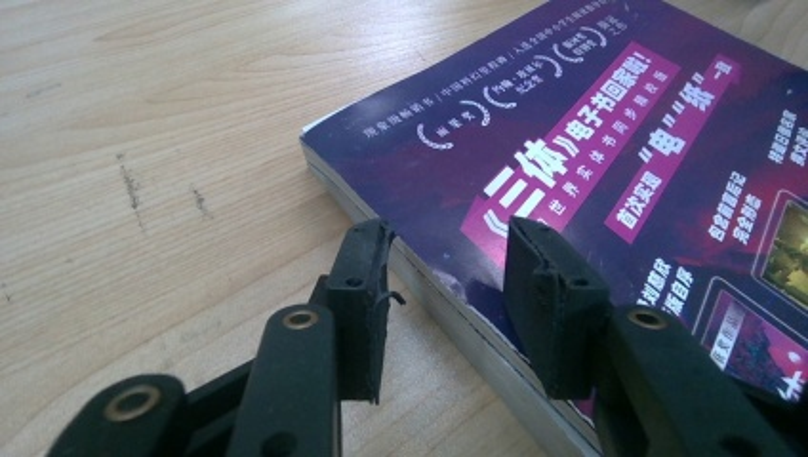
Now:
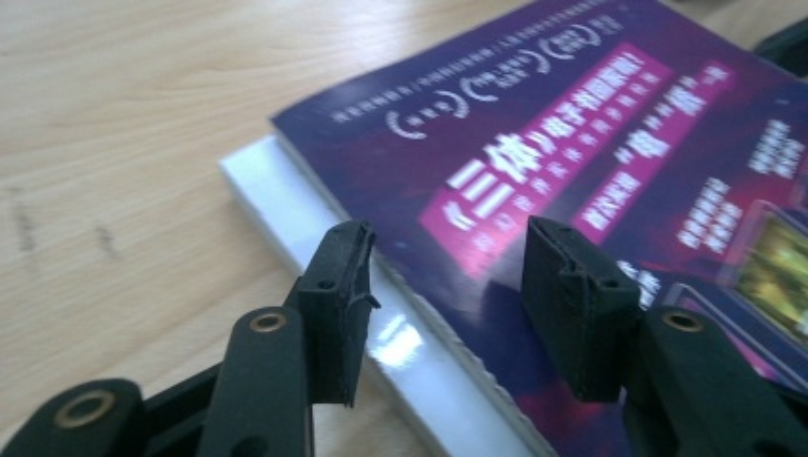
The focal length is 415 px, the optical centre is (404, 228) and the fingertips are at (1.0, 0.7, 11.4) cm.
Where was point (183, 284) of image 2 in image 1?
[269, 240]
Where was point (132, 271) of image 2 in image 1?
[224, 227]
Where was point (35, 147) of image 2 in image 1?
[133, 120]
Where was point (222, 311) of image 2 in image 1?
[304, 264]
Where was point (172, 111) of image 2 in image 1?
[249, 90]
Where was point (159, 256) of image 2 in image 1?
[246, 215]
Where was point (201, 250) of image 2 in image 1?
[283, 211]
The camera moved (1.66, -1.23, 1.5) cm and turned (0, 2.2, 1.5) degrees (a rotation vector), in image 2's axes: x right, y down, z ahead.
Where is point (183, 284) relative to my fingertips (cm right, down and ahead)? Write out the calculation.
Match in image 1: (269, 240)
Lens distortion: small
With the camera's turn undone = (269, 240) rotated by (0, -2.2, -1.5) degrees = (252, 244)
Shift in x = 252 - 183 = 69 px
Pixels from centre = 252 - 404 = -152 px
Depth = (focal length × move right - pixels from centre × move ahead) / shift = (415 × 1.66 - (-152) × 1.5) / 69 = (688.9 - (-228)) / 69 = 916.9 / 69 = 13.3 cm
Right of the camera = (x - centre x) × depth / focal length = (183 - 404) × 13.3 / 415 = -7.1 cm
Down from the camera = (y - centre y) × depth / focal length = (284 - 228) × 13.3 / 415 = 1.8 cm
Offset = (right, down, depth) - fingertips = (-7.1, 1.8, 13.3) - (1.0, 0.7, 11.4) = (-8.1, 1.1, 1.9) cm
Between the fingers? no
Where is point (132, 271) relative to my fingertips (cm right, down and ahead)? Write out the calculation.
Match in image 1: (224, 227)
Lens distortion: small
With the camera's turn undone = (224, 227) rotated by (0, -2.2, -1.5) degrees = (205, 232)
Shift in x = 205 - 132 = 73 px
Pixels from centre = 205 - 404 = -199 px
Depth = (focal length × move right - pixels from centre × move ahead) / shift = (415 × 1.66 - (-199) × 1.5) / 73 = (688.9 - (-298.5)) / 73 = 987.4 / 73 = 13.5 cm
Right of the camera = (x - centre x) × depth / focal length = (132 - 404) × 13.5 / 415 = -8.8 cm
Down from the camera = (y - centre y) × depth / focal length = (271 - 228) × 13.5 / 415 = 1.4 cm
Offset = (right, down, depth) - fingertips = (-8.8, 1.4, 13.5) - (1.0, 0.7, 11.4) = (-9.8, 0.7, 2.1) cm
Between the fingers? no
